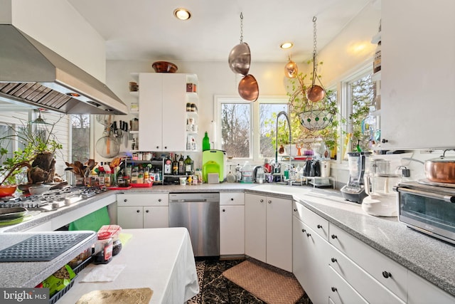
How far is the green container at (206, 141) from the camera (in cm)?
300.6
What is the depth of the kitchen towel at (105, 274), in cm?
81.4
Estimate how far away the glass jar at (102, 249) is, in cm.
90.5
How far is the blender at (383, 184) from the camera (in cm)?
135.9
